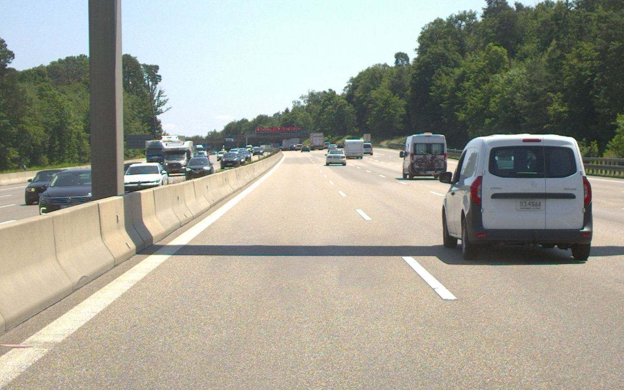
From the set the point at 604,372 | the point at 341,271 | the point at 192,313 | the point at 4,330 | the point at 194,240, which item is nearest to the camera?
the point at 604,372

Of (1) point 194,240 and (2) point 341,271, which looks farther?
(1) point 194,240

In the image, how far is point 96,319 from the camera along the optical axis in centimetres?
1300

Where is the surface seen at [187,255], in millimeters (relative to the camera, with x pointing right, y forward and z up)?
(-1797, 20991, -863)

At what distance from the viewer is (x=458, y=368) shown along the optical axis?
10.2 metres

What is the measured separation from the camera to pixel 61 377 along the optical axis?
31.8ft

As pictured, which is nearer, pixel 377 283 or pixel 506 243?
pixel 377 283

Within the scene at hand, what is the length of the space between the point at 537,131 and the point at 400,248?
3.98m

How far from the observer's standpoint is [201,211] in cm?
3171

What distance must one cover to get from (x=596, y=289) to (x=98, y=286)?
5.47 meters

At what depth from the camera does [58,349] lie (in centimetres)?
1110

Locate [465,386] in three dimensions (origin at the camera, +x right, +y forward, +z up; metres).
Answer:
(1.00, 9.45, -1.24)

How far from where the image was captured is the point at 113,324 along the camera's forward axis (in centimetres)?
1271

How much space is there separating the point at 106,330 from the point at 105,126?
42.1ft

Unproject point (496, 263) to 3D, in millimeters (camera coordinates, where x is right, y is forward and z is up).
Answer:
(2466, 19348, -901)

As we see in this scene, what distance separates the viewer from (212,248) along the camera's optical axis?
72.5 ft

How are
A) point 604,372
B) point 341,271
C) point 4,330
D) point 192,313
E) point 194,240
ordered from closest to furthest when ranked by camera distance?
point 604,372
point 4,330
point 192,313
point 341,271
point 194,240

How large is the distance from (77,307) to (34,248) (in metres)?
0.73

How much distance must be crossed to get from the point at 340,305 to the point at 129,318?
232 cm

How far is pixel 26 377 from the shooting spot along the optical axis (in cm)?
964

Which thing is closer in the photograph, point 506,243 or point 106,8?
point 506,243

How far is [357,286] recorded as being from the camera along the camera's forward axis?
1622cm

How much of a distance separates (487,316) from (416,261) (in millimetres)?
6310
